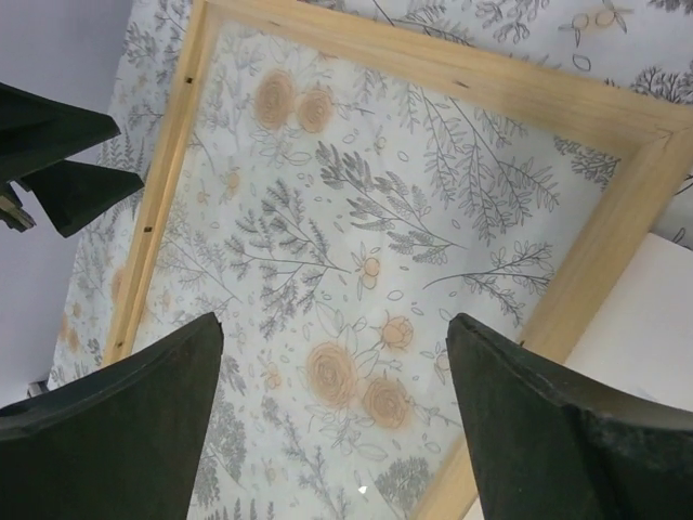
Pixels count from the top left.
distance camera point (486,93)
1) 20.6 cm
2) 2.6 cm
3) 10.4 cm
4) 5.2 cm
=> 1
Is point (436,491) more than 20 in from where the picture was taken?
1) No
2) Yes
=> 1
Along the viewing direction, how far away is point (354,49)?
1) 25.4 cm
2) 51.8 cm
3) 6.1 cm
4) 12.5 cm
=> 1
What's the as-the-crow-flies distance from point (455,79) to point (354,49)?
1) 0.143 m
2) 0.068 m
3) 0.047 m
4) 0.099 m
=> 2
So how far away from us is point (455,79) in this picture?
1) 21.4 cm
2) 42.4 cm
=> 1
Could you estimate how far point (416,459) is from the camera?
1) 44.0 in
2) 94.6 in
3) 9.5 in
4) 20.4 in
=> 3
